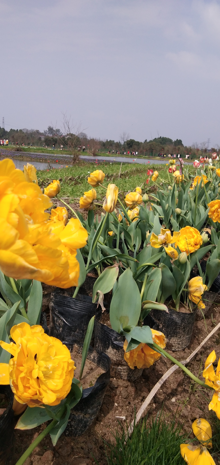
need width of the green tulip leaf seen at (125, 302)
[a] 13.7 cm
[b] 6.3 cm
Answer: [b] 6.3 cm
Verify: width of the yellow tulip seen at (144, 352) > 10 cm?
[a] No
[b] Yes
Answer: [a] No
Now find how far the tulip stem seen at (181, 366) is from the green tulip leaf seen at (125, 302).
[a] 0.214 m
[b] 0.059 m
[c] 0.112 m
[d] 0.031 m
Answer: [a] 0.214 m
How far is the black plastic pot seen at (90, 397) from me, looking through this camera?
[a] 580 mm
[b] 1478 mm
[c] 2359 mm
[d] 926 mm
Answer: [a] 580 mm
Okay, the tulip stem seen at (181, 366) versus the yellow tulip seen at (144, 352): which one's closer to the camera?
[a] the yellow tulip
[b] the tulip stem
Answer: [b] the tulip stem
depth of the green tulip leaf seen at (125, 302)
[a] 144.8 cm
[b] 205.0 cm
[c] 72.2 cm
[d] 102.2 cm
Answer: [c] 72.2 cm
